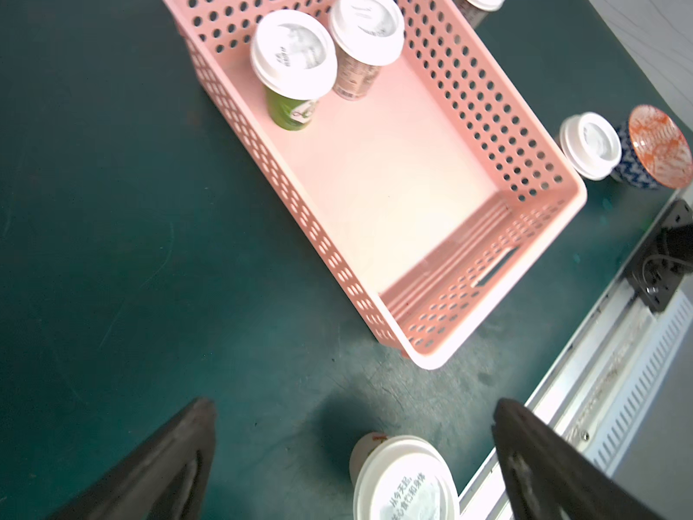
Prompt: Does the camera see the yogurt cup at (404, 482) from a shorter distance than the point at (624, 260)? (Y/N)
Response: Y

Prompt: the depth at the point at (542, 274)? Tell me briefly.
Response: About 347 millimetres.

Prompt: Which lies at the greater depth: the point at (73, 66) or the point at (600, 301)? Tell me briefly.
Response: The point at (600, 301) lies farther out.

